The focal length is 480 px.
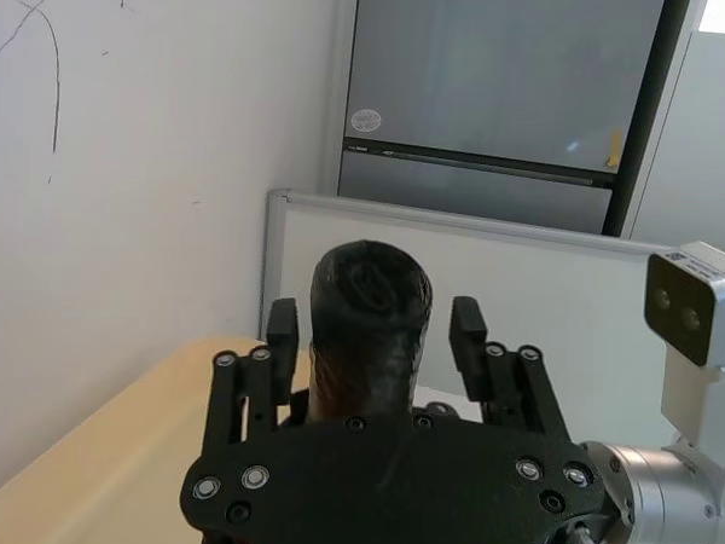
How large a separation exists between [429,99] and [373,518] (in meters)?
1.16

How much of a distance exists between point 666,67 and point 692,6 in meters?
0.12

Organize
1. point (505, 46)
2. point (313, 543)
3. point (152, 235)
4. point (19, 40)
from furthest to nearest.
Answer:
point (505, 46), point (152, 235), point (19, 40), point (313, 543)

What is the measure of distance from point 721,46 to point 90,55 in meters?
1.24

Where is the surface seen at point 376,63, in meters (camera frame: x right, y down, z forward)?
(0.034, -0.503, 1.145)

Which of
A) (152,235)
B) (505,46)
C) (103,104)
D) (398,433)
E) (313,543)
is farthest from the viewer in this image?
(505,46)

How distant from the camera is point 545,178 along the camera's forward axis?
117.1 cm

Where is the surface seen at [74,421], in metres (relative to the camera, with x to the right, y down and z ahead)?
(-0.300, 0.156, 0.496)

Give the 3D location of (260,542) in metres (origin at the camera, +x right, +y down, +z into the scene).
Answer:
(-0.022, 0.057, 0.101)

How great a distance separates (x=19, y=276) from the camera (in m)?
0.40

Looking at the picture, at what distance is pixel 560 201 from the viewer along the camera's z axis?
3.874ft

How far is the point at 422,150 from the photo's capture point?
120.4 centimetres

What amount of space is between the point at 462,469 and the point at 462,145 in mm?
1141

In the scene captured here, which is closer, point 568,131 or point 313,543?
point 313,543

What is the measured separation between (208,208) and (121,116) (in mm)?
205

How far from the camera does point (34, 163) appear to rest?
0.39 meters

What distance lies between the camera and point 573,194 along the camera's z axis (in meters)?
1.17

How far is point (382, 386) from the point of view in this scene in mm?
161

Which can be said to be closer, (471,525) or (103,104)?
(471,525)

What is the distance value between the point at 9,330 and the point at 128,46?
0.914ft

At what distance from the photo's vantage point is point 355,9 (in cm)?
101.8

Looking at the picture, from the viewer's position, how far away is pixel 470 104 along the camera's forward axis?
1144 mm

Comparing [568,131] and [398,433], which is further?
[568,131]
